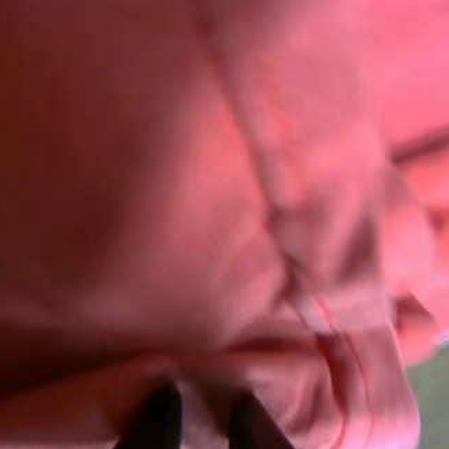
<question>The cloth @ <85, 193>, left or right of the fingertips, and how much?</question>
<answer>0.024 m to the left</answer>
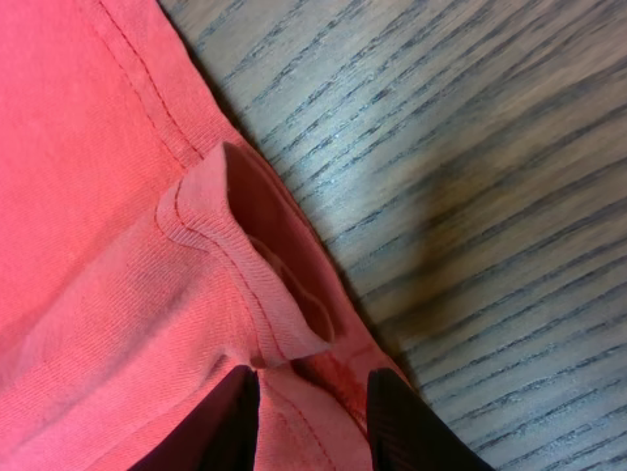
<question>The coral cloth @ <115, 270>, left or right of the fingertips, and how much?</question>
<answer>0.048 m to the left</answer>
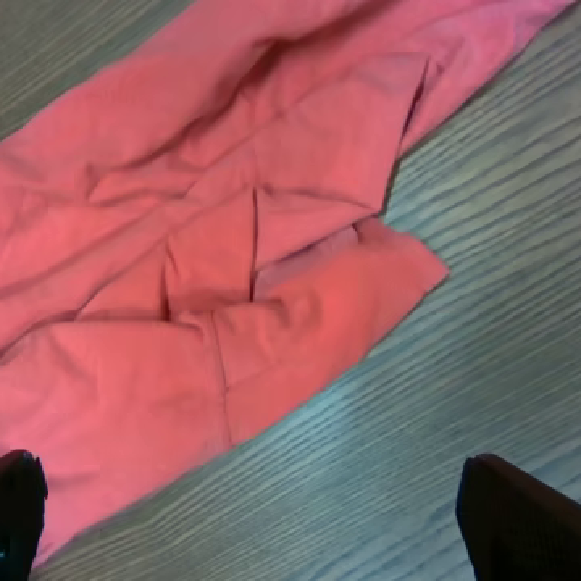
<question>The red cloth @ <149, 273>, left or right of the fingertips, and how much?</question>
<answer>0.068 m to the left</answer>
